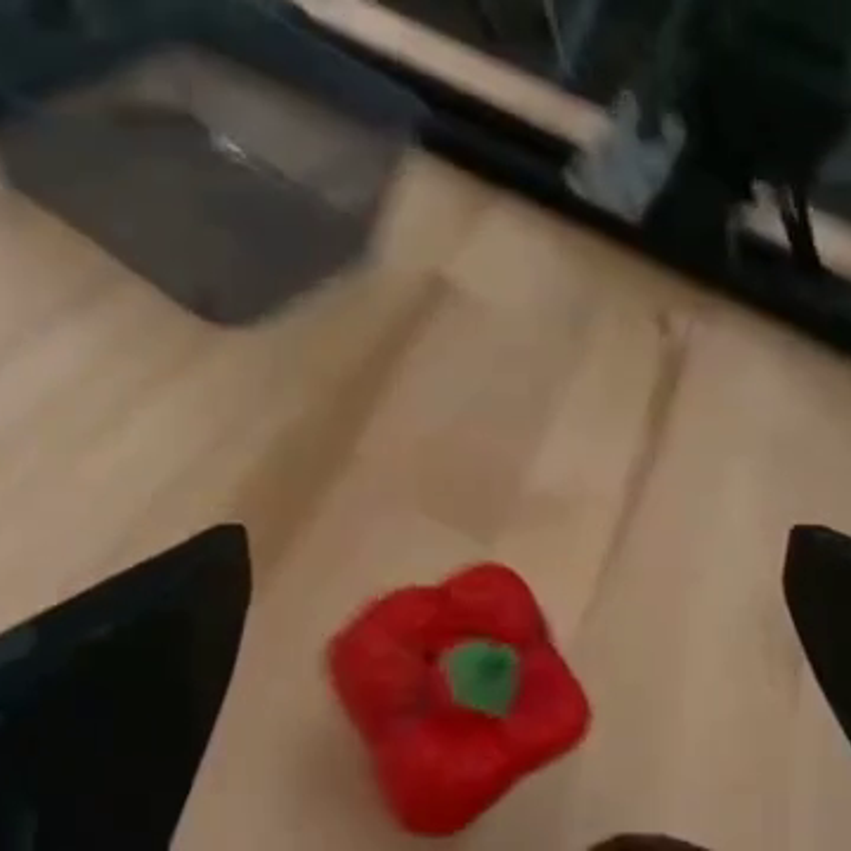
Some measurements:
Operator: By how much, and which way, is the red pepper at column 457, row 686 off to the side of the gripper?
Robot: 11mm left
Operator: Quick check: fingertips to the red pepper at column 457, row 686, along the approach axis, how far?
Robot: 65mm
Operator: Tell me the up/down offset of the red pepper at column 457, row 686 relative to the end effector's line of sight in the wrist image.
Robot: 72mm down
